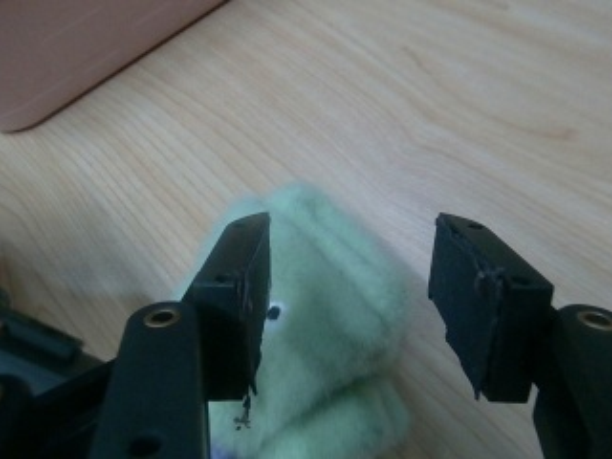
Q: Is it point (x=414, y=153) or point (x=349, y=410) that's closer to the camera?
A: Point (x=349, y=410)
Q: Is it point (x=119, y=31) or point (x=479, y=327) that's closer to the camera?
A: Point (x=479, y=327)
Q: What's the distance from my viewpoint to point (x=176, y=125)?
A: 231 mm
